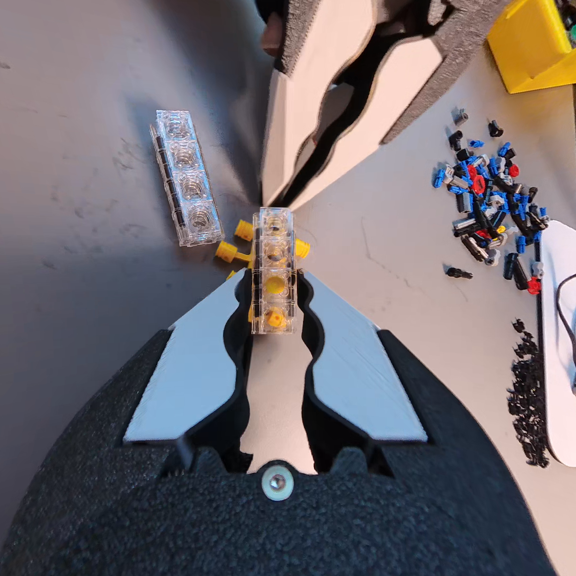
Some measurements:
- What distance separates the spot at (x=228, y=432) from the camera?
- 6.9 centimeters
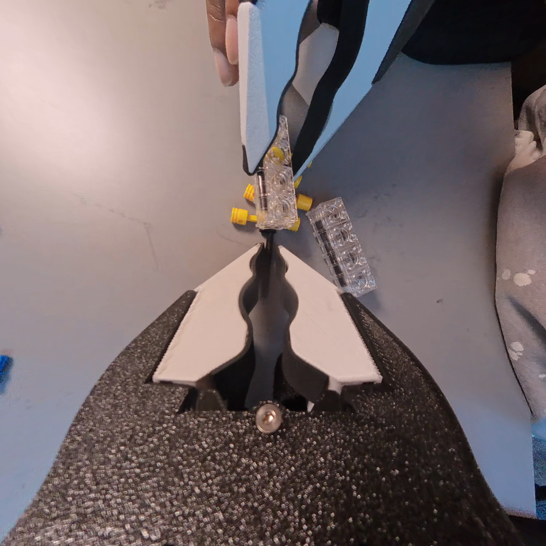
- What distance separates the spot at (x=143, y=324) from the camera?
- 13.5 centimeters
